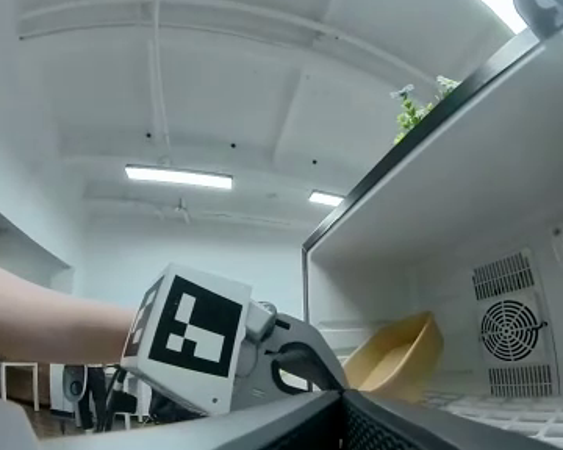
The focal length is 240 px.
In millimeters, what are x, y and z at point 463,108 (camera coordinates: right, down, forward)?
(120, -91, 133)

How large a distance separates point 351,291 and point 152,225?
407.0 centimetres

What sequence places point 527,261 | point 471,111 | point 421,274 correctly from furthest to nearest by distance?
point 421,274 → point 527,261 → point 471,111

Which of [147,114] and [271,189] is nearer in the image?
[147,114]

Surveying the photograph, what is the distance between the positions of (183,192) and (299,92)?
7.064ft

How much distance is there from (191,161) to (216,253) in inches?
56.86

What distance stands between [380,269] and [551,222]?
10.68 inches

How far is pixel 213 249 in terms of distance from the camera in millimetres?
3802

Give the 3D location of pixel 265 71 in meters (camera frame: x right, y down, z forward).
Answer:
(-0.220, -1.540, 2.317)

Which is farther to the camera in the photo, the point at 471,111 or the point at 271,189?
the point at 271,189

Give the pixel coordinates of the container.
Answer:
(401, 352)

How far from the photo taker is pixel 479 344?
0.746ft

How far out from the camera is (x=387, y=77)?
85.00 inches

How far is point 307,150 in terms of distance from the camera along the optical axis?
315.5 centimetres

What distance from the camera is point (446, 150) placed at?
0.530 feet

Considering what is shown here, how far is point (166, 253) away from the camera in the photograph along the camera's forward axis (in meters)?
3.65

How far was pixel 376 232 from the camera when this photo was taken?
28.3 cm

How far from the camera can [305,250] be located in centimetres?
38.4
